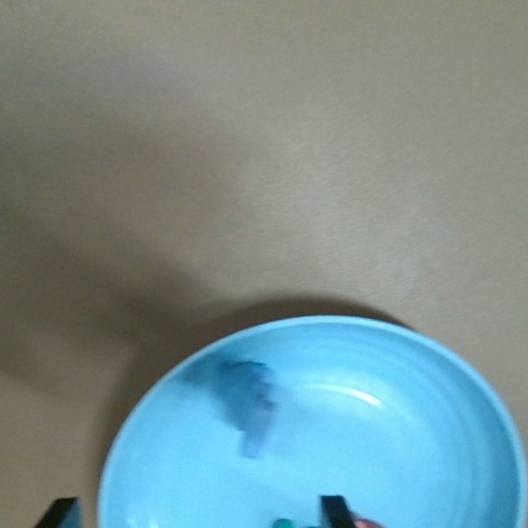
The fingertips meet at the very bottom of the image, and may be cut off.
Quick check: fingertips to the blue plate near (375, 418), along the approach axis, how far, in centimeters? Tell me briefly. Roughly 8.2 cm.
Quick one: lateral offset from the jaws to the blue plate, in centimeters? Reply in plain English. 7.8 cm to the right to line up with the blue plate.
